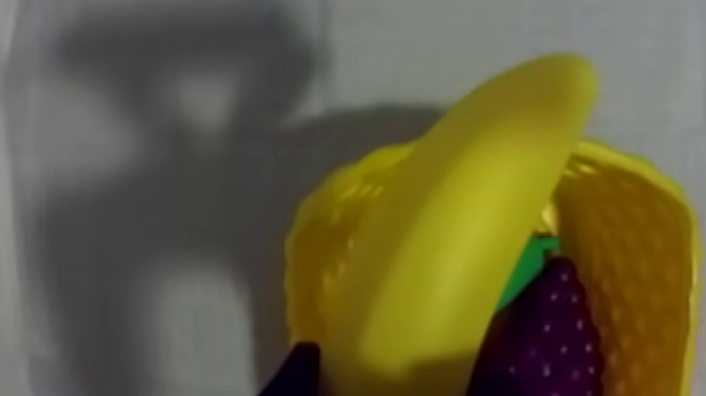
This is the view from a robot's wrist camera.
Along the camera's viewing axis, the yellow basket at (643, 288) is twenty-seven centimetres out.
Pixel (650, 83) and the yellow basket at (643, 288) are fourteen centimetres apart.
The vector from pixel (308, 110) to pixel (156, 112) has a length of eleven centimetres.
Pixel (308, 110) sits thirty-five centimetres from the camera.
